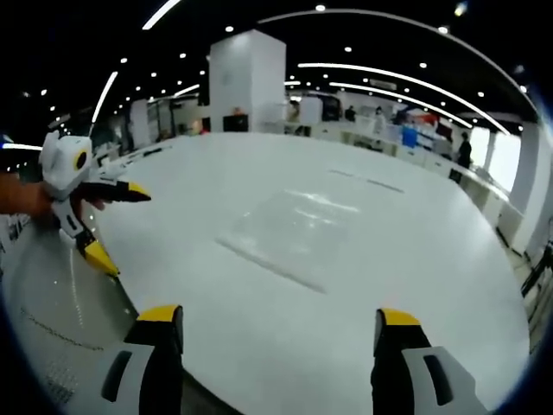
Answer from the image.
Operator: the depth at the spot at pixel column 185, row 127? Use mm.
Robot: Estimated at 4048 mm.
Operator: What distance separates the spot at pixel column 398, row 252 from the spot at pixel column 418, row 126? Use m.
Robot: Best guess: 5.536 m.
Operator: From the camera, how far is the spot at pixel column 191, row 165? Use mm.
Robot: Approximately 579 mm.
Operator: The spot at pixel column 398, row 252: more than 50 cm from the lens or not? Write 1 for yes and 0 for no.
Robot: 0
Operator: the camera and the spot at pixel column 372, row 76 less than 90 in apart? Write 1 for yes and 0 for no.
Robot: 0
